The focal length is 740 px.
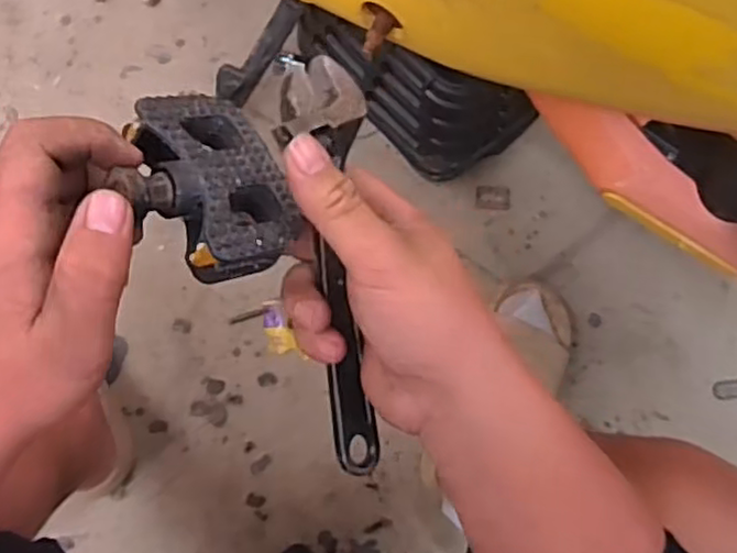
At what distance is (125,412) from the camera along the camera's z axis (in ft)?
2.873

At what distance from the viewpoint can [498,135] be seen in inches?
33.68

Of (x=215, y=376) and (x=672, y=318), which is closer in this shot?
(x=215, y=376)

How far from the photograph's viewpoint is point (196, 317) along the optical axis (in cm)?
90.4

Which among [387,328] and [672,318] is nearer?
[387,328]

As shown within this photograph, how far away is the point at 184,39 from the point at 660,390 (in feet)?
2.574

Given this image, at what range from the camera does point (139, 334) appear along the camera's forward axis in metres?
0.888

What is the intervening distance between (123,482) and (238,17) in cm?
58.8

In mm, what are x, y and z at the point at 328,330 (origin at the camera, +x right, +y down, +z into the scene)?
(-19, 24, 333)

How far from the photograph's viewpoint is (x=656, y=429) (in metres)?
1.034

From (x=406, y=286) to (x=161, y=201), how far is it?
0.105 meters

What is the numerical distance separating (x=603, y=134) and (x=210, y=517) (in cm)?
62.2

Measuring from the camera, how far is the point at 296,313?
337mm

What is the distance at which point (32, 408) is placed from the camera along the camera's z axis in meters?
0.270

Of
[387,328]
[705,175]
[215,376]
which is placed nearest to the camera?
[387,328]

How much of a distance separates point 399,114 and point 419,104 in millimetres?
44

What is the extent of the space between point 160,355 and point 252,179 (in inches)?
24.46

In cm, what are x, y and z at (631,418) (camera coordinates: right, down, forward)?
(35.3, 19.0, 102.8)

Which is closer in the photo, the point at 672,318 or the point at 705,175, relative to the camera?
the point at 705,175

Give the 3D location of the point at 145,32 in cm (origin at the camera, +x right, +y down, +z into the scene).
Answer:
(-28.3, -30.9, 91.4)

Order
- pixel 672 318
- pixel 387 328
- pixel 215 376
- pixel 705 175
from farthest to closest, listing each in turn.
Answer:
pixel 672 318
pixel 215 376
pixel 705 175
pixel 387 328

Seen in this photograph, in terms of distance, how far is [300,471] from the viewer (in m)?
0.919

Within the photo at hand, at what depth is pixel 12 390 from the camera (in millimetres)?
265
